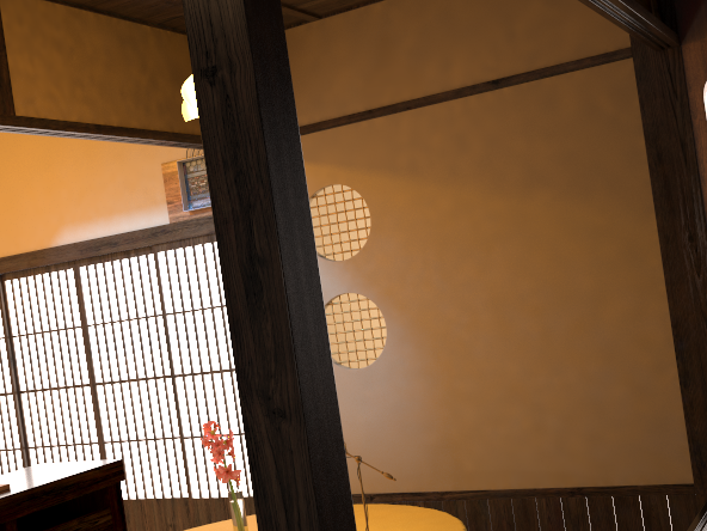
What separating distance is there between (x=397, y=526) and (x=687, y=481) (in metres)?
1.89

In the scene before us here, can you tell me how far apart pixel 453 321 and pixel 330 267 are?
761 millimetres

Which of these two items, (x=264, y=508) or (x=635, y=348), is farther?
(x=635, y=348)

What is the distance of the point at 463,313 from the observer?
5.52m

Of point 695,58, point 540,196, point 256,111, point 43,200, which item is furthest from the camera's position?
point 43,200

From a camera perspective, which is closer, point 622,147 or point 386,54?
point 622,147

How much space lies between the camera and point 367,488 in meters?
5.80

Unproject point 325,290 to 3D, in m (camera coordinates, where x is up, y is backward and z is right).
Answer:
(-0.14, -5.86, -0.16)

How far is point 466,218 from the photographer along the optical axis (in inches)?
216

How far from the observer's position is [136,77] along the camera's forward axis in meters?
5.21

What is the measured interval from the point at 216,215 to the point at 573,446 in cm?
409

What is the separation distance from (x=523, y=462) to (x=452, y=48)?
6.97ft

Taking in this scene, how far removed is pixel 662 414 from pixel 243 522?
2255mm

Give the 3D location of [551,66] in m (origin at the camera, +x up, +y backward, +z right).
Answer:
(0.96, -5.26, 0.95)

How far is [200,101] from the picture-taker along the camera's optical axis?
5.06ft

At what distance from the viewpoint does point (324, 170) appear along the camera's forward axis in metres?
5.83

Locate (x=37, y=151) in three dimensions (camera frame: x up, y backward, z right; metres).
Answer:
(0.74, -6.74, -2.04)

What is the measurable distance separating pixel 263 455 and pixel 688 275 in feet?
12.8

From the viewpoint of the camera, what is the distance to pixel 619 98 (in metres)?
5.14

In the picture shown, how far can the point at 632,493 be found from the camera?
17.0 ft

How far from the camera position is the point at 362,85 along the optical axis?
5.71 meters

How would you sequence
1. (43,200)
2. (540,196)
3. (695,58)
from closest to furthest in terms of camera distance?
1. (695,58)
2. (540,196)
3. (43,200)

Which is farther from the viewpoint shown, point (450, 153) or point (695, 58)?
point (450, 153)
